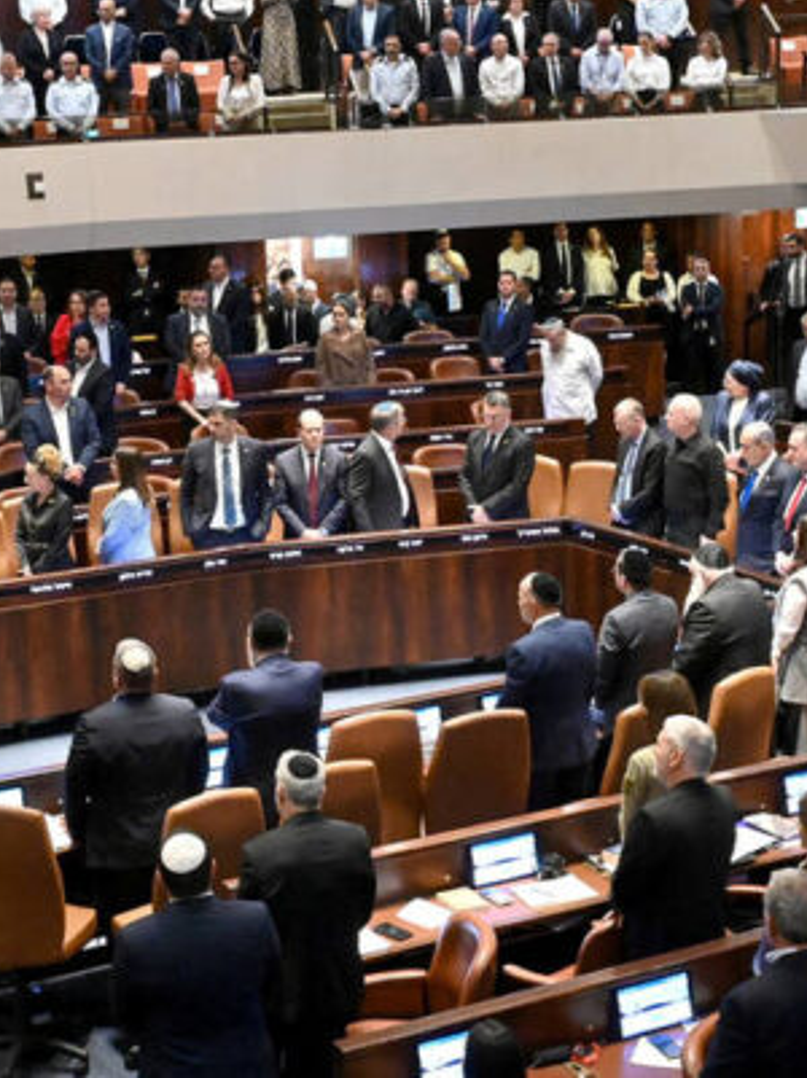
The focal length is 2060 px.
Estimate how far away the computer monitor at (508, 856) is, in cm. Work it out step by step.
Edges: (468, 868), (539, 853)
Real size ~ 23.7 cm
Size in the image = sqrt((539 - 468)**2 + (868 - 853)**2) = 73 px
Depth = focal length * real size / size in the image = 2060 * 23.7 / 73 = 668.8 cm
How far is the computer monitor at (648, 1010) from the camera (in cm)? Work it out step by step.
Edges: (612, 1015), (692, 994)
Real size ~ 22.7 cm
Size in the image = sqrt((692 - 612)**2 + (1015 - 994)**2) = 83 px
Depth = focal length * real size / size in the image = 2060 * 22.7 / 83 = 563.4 cm
